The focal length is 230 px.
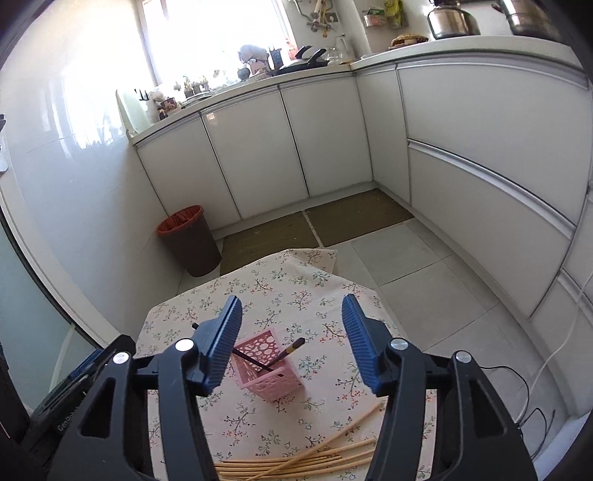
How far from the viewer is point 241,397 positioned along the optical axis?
0.330 meters

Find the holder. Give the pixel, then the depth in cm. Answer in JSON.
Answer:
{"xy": [274, 375], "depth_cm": 26.6}

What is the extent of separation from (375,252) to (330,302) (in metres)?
0.535

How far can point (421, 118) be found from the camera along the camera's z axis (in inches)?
24.96

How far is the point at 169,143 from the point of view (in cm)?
96.2

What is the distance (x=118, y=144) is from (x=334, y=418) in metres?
1.266

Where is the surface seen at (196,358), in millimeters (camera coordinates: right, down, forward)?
(-38, 46, 77)

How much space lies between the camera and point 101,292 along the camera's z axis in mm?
538

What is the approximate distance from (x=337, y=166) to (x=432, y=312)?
2.980 ft

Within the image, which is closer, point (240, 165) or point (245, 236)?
point (240, 165)

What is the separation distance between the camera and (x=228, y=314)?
0.106 meters

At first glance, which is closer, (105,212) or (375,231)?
(105,212)

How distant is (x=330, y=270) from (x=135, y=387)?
616 mm

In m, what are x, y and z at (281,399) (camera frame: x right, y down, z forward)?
(-0.018, 0.258, 0.315)

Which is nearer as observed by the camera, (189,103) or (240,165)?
(240,165)

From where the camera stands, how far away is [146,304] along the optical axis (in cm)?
77.1

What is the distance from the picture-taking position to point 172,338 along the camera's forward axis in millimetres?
475

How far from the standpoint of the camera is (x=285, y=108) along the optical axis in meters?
0.985
